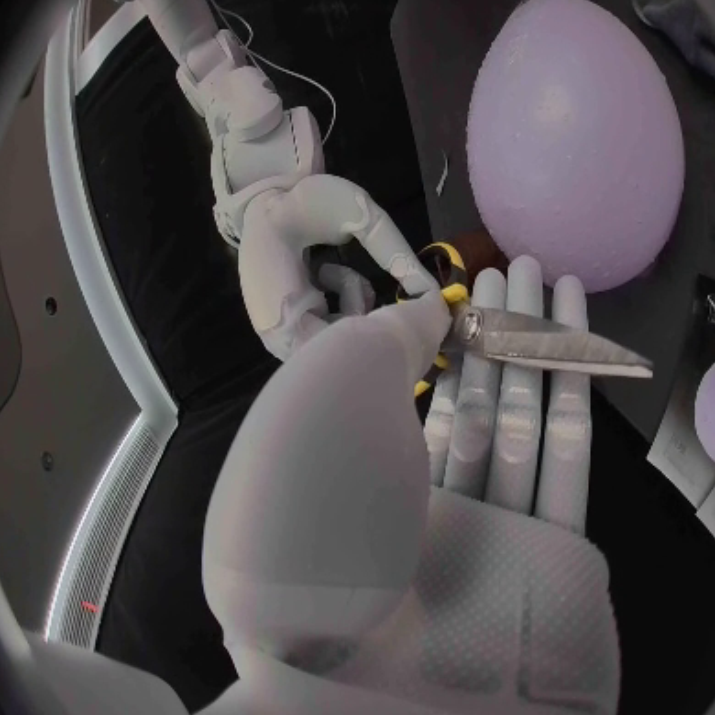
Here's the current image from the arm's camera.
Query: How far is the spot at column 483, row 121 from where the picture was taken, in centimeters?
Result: About 11.8 cm.
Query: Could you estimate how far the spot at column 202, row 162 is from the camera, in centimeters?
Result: About 99.2 cm.
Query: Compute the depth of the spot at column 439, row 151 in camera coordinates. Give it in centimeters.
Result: About 47.3 cm.
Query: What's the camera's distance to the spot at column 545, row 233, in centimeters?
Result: About 11.2 cm.
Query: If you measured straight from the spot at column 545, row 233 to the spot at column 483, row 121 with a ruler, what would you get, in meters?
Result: About 0.070 m.
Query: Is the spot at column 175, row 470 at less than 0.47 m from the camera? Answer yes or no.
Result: No.
